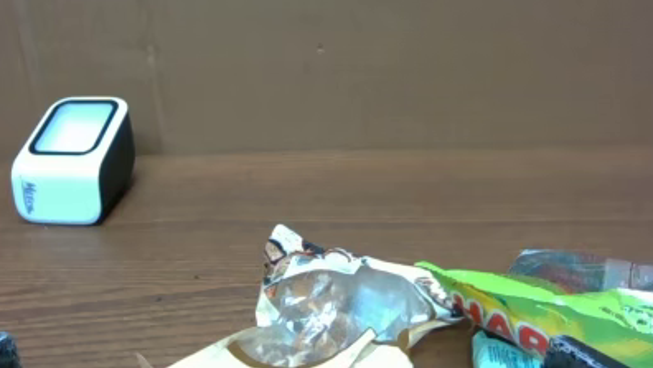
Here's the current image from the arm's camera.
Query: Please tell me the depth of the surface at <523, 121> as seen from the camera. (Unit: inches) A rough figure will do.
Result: 25in
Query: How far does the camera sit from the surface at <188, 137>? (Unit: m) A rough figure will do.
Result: 0.64m
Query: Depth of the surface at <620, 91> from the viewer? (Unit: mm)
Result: 622mm
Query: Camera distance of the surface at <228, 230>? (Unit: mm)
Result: 483mm
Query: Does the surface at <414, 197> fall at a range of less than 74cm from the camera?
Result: yes
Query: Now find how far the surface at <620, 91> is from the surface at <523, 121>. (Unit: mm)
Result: 107mm
